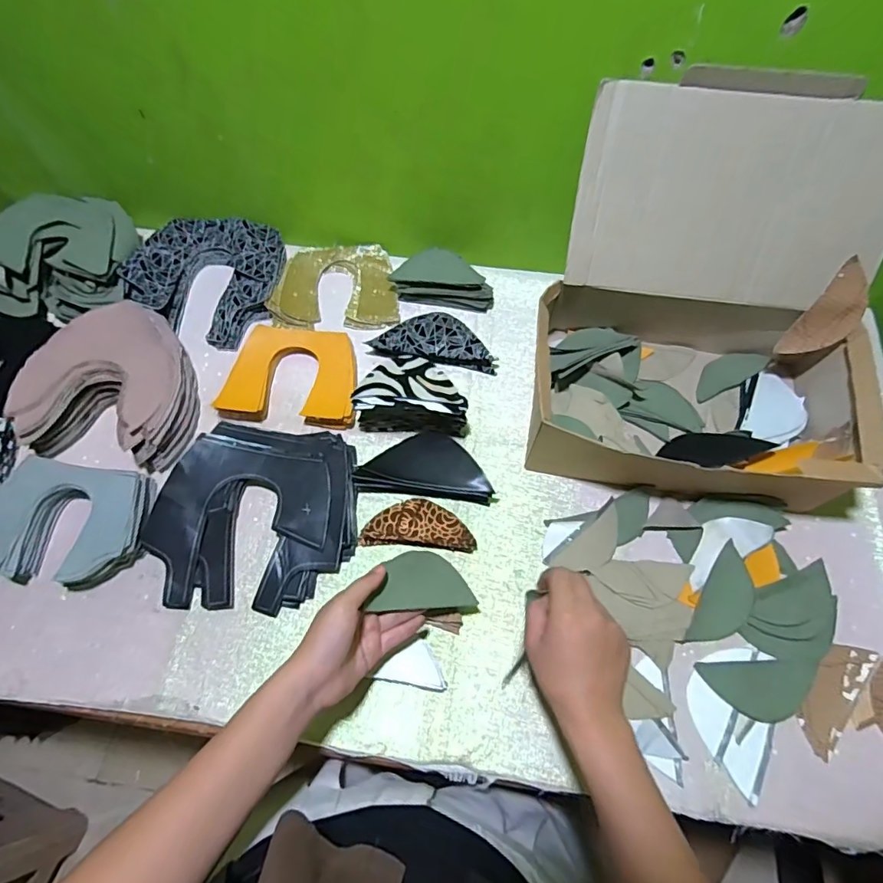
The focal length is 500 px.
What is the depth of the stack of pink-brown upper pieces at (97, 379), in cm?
58.6
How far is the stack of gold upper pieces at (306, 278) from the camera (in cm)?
68.2
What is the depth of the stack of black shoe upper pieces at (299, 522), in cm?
53.6
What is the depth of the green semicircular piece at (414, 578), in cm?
47.2
